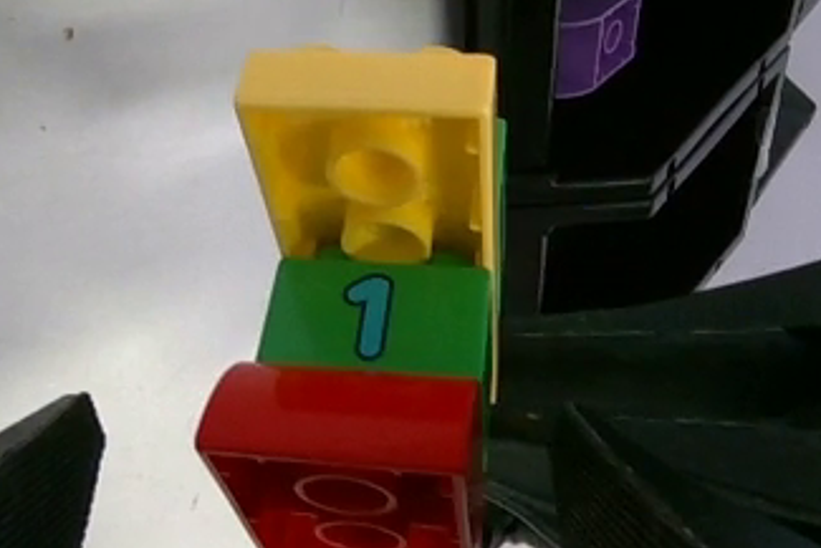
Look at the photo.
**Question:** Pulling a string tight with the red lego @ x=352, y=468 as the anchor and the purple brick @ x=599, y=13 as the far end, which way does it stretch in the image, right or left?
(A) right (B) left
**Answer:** A

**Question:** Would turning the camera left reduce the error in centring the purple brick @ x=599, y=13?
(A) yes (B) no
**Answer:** B

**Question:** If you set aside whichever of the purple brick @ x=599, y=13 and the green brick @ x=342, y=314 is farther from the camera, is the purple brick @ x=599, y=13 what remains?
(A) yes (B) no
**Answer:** B

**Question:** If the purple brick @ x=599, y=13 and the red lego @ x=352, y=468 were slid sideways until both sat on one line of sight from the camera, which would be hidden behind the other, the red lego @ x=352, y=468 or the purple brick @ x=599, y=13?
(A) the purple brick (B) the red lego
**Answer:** A

